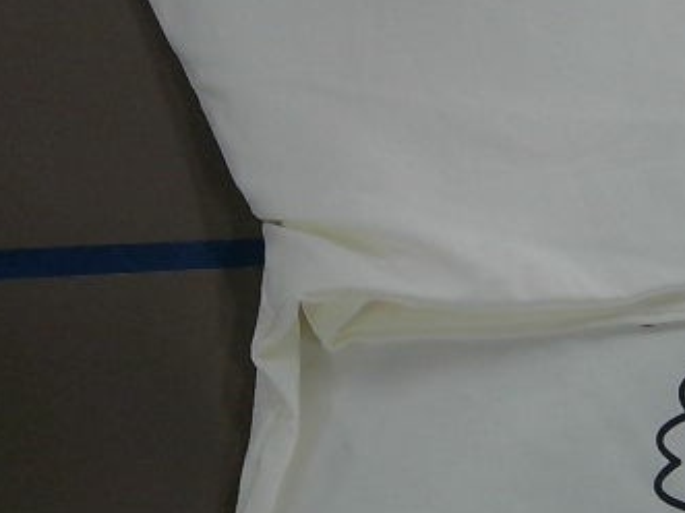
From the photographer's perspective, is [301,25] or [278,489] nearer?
[278,489]

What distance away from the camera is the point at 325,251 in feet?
1.04

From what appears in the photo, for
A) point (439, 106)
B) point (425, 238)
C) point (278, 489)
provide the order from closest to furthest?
1. point (278, 489)
2. point (425, 238)
3. point (439, 106)

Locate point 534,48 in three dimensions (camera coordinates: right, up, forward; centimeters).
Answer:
(7.4, 8.1, 36.8)

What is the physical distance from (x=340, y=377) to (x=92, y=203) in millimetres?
103

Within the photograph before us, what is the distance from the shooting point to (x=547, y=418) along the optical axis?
0.33 meters

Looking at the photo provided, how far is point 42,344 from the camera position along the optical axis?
324 millimetres

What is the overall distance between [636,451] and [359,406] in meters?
0.10

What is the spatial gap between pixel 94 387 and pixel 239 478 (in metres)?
0.06

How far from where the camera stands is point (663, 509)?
320 mm

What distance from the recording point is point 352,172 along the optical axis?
346 mm

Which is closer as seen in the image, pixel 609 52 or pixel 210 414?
pixel 210 414

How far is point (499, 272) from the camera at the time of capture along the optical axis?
0.34 meters

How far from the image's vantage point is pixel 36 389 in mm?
320

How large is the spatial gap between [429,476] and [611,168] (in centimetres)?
13.4

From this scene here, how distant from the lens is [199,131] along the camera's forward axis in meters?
0.35

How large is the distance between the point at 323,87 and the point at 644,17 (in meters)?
0.13

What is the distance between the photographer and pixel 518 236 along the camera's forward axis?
34.1 centimetres

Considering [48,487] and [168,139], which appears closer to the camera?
[48,487]

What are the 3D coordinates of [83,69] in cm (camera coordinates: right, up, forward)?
(-9.0, 6.6, 35.2)

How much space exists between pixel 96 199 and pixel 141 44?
61 millimetres

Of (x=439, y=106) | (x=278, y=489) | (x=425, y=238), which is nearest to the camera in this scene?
(x=278, y=489)

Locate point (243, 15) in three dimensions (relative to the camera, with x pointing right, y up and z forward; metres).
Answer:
(-0.036, 0.089, 0.363)
